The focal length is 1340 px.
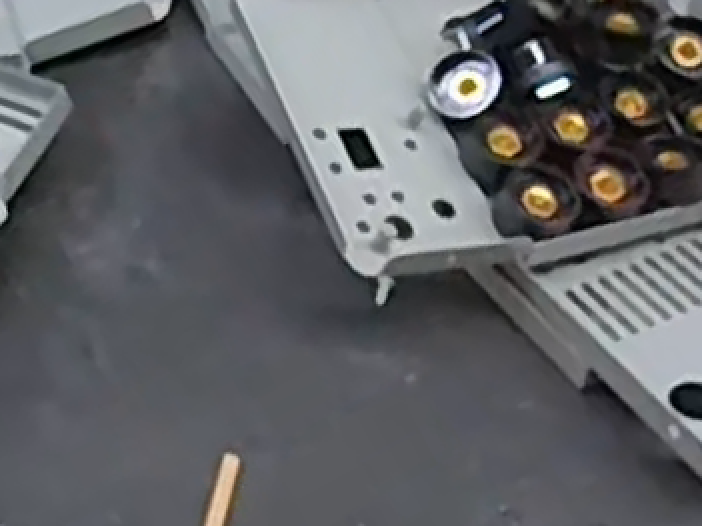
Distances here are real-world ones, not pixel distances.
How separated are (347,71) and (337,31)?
24 mm

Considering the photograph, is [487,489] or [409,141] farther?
[409,141]

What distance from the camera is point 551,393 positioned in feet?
1.679

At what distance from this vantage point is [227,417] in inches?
19.35

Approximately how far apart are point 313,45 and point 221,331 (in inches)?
5.14

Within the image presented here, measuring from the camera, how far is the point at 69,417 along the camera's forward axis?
0.487 meters

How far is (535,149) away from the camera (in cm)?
54.2

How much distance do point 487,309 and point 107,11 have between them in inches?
10.07

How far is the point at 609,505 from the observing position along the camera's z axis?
1.573ft

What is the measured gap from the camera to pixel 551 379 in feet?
1.693

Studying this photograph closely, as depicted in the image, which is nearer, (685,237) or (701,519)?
(701,519)

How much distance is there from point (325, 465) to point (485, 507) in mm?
57

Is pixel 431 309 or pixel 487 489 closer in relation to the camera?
pixel 487 489

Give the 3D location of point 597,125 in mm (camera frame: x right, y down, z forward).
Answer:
(102, -58, 557)

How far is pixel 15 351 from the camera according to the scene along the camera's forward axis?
0.509m

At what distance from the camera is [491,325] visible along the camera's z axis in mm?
535

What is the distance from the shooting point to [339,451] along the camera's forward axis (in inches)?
19.14

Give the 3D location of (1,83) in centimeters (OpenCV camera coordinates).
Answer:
(-15.7, -8.0, 59.0)

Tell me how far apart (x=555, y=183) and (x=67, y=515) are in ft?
0.737

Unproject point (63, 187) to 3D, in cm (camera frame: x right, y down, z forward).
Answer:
(-12.5, -3.3, 57.9)

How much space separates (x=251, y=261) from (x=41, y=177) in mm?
105
